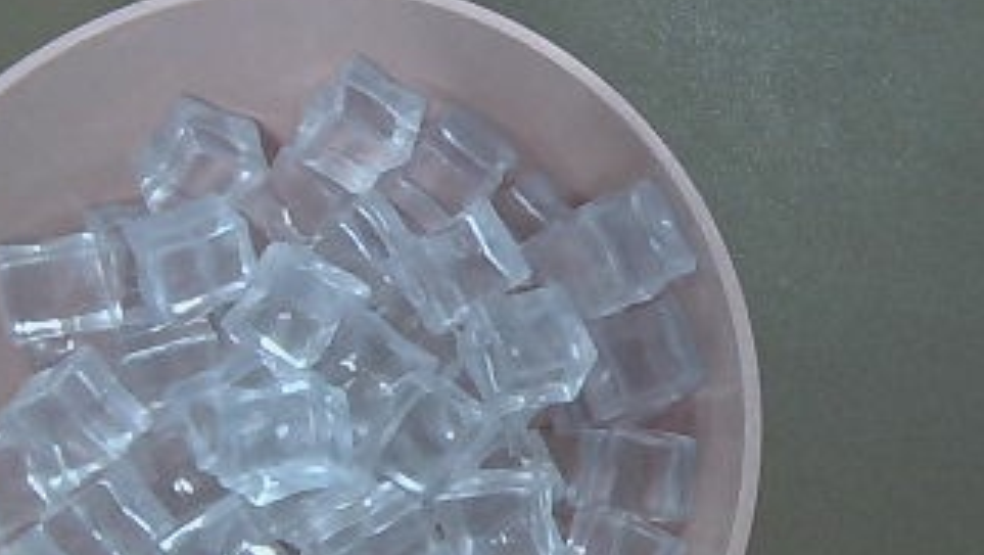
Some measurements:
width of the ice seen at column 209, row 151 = 3 centimetres
